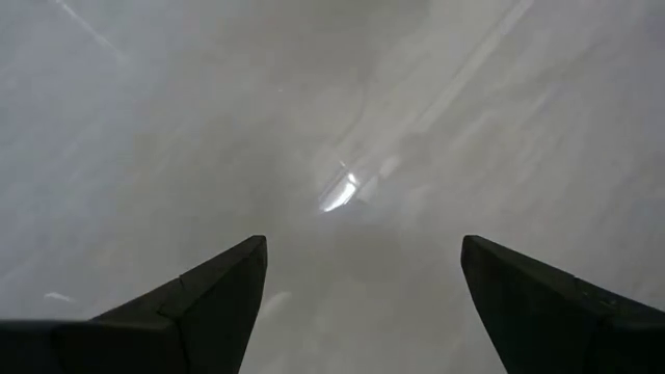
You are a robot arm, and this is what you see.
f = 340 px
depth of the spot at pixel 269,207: 159 millimetres
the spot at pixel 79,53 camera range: 147 millimetres
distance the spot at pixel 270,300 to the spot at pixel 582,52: 216 millimetres
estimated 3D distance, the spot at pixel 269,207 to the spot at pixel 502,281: 106 millimetres
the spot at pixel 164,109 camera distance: 152 millimetres
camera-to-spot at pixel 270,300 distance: 159 millimetres
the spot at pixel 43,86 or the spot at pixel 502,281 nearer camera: the spot at pixel 502,281
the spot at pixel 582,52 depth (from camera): 187 millimetres
